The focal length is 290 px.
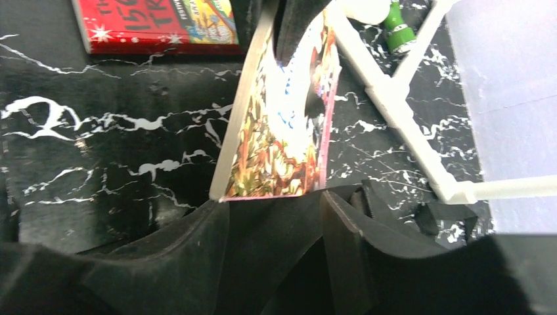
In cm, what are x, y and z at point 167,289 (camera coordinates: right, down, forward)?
(-2.5, 2.9, 6.3)

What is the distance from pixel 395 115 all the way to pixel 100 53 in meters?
0.33

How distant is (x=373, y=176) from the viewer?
35.9cm

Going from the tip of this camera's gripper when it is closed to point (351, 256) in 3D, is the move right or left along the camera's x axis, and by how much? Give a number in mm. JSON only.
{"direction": "right", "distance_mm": 23}

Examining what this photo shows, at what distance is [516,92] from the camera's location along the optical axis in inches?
20.79

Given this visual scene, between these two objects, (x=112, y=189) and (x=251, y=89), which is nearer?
(x=251, y=89)

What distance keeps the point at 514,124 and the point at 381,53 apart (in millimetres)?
328

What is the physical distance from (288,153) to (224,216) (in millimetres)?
46

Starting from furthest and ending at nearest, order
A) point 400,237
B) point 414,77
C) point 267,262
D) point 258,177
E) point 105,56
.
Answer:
point 414,77
point 105,56
point 267,262
point 258,177
point 400,237

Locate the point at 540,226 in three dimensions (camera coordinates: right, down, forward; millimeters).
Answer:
(480, 120, 518)

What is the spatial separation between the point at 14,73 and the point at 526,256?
0.796 ft

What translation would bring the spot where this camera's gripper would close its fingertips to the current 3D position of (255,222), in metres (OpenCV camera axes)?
(-0.012, 0.018, 0.021)

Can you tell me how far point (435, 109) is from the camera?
0.50 m

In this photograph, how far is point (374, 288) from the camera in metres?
0.07

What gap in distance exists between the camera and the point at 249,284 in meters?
0.14

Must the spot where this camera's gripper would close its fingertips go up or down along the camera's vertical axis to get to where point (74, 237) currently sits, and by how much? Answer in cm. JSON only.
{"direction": "down", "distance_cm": 2.8}

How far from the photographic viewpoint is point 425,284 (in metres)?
0.05

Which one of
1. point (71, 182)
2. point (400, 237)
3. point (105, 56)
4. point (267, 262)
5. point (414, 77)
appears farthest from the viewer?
point (414, 77)

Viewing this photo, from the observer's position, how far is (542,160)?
50.7 centimetres

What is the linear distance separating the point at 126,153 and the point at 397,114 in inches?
12.58

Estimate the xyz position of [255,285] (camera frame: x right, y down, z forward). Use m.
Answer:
(-0.012, 0.063, 0.142)

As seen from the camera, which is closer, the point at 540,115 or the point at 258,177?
the point at 258,177

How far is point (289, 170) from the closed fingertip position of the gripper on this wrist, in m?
0.02

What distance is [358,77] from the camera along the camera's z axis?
377mm

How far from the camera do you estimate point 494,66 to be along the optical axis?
0.55 m

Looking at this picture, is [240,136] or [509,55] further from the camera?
[509,55]

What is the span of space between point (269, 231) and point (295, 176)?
3.6 centimetres
